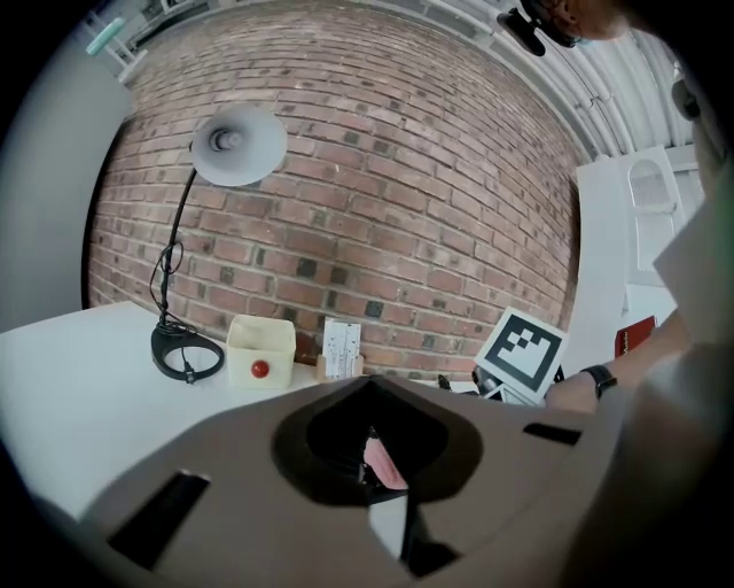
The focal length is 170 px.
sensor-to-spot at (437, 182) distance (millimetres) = 406
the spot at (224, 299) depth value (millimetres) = 350
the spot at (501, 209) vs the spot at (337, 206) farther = spot at (501, 209)
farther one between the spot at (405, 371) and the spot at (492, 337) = spot at (405, 371)
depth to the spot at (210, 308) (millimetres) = 345
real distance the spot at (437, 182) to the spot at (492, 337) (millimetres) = 446
